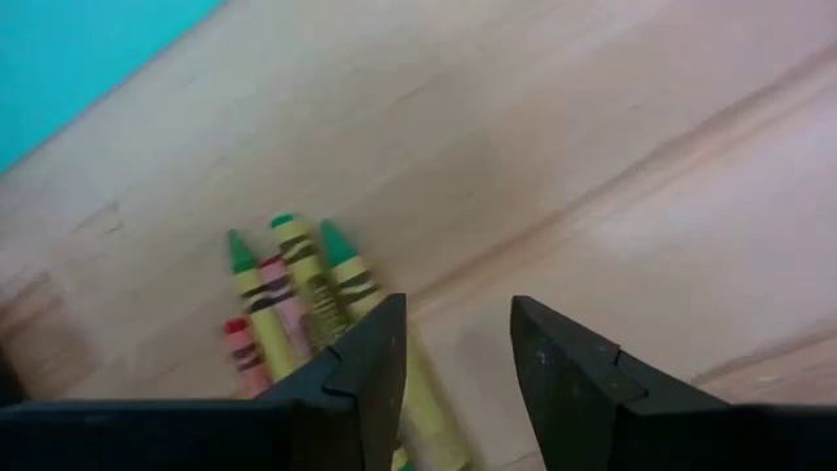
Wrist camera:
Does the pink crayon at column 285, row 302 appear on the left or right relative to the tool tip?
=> Left
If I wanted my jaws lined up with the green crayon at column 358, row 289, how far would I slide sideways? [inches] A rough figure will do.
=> 1 inch left
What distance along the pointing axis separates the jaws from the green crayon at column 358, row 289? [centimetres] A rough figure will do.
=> 1 centimetre
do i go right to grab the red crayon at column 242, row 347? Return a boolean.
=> False
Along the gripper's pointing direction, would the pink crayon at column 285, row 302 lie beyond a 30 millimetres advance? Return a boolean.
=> False
